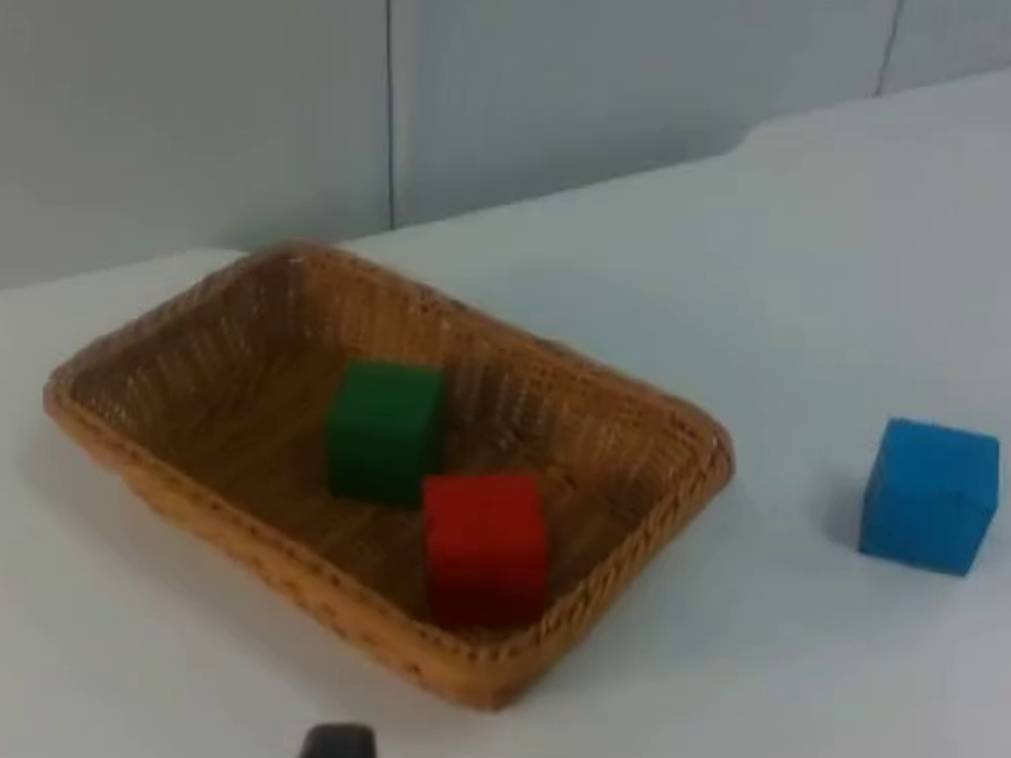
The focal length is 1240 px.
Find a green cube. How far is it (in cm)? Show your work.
Pixel: (387, 408)
Endpoints: (381, 503), (386, 363)
Apparent size = √((386 - 381)² + (503 - 363)²) = 140 px
True size ≈ 6.8 cm
Depth = focal length × true size / apparent size = 1240 × 6.8 / 140 = 60.2 cm
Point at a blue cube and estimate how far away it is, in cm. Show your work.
Pixel: (932, 489)
Endpoints: (915, 563), (948, 427)
Apparent size = √((948 - 915)² + (563 - 427)²) = 140 px
True size ≈ 6.5 cm
Depth = focal length × true size / apparent size = 1240 × 6.5 / 140 = 57.6 cm
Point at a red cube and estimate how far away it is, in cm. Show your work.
Pixel: (487, 534)
Endpoints: (483, 475), (489, 627)
Apparent size = √((489 - 483)² + (627 - 475)²) = 152 px
True size ≈ 6.6 cm
Depth = focal length × true size / apparent size = 1240 × 6.6 / 152 = 53.8 cm
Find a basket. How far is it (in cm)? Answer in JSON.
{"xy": [199, 402], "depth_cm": 66.1}
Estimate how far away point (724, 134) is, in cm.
92.7
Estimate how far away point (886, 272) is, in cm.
77.6
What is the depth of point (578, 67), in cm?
83.5
